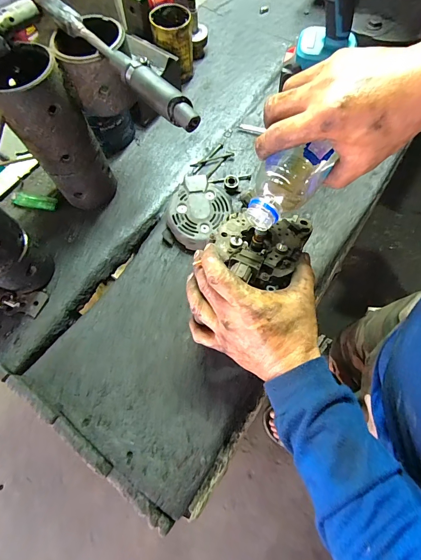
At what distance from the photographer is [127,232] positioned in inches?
20.71

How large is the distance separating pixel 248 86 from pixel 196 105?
0.382 feet

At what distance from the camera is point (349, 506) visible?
0.256 meters

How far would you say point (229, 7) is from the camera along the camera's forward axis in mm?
731

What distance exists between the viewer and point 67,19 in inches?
13.28

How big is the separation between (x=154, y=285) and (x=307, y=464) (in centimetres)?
31.2

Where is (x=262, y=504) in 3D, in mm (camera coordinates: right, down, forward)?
(165, 709, 1091)

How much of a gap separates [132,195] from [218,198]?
0.156 metres

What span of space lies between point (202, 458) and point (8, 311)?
1.111 feet

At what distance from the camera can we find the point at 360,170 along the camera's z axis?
0.898 ft

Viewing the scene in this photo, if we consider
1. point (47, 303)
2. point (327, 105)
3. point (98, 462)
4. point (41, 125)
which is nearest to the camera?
point (327, 105)

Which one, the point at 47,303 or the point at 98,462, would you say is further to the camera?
the point at 47,303

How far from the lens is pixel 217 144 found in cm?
57.3

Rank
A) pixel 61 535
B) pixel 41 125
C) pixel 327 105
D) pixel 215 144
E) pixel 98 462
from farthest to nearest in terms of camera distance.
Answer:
pixel 61 535 > pixel 215 144 > pixel 98 462 > pixel 41 125 > pixel 327 105

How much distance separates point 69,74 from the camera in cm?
35.6

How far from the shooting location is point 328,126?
0.779ft

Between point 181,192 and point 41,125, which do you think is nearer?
point 41,125

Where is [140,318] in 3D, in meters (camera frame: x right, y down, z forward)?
(-0.104, 0.055, 0.484)

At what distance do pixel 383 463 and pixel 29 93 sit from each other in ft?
1.636

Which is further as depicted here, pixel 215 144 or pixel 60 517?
pixel 60 517

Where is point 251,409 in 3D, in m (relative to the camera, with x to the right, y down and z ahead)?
(0.057, 0.176, 0.457)

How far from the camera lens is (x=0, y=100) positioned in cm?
33.5

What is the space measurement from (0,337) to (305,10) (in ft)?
3.009
